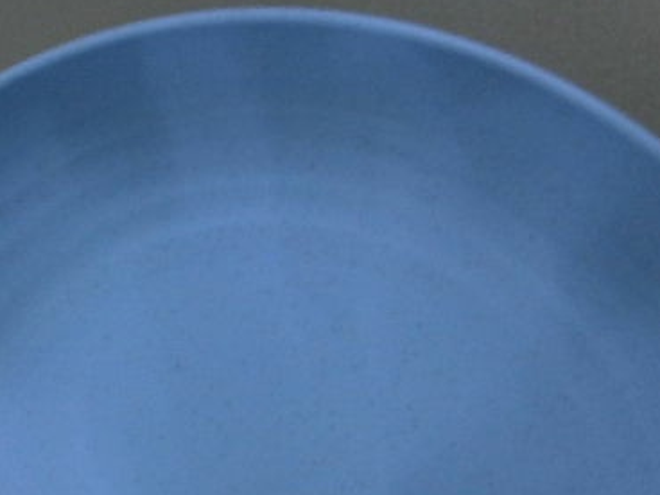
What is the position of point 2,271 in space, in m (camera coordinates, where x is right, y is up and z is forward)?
(-0.072, -0.005, 0.177)

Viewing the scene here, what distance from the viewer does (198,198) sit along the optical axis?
177 millimetres

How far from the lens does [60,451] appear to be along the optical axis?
182 mm

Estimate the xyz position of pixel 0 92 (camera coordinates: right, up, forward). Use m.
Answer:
(-0.064, 0.030, 0.156)

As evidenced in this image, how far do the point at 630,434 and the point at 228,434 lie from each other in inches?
3.23

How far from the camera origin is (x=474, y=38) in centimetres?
17.5

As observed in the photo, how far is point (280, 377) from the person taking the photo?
0.581 feet

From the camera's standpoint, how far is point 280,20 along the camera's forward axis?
0.153 metres

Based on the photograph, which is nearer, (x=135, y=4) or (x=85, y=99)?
(x=85, y=99)

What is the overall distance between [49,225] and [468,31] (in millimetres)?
98

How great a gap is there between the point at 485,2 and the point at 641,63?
33mm

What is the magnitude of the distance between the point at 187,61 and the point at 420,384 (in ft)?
0.266

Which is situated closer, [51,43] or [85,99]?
[85,99]

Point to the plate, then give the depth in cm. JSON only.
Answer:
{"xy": [275, 359], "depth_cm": 17.7}

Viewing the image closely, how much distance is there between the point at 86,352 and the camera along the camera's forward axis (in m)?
0.181

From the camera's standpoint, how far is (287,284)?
0.177m

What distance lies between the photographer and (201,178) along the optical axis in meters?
0.175
